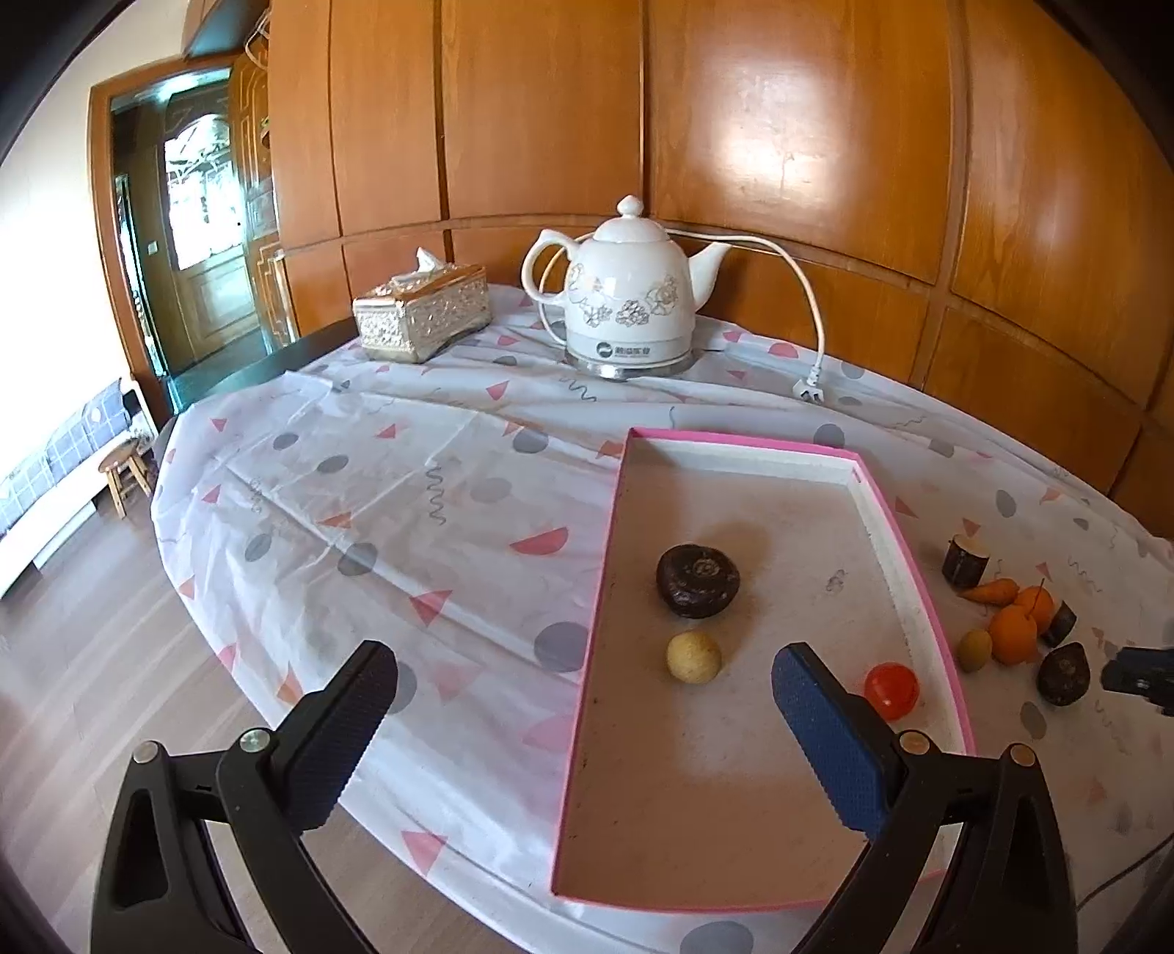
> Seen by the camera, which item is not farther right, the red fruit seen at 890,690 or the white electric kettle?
the white electric kettle
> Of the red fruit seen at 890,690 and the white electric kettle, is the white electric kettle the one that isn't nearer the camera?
yes
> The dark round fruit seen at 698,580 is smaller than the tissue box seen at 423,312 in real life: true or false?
true
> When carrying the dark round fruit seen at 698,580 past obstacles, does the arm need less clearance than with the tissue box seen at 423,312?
yes
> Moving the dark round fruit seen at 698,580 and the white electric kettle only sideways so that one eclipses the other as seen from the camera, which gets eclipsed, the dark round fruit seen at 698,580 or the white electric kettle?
the white electric kettle
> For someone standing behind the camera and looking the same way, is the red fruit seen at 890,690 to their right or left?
right
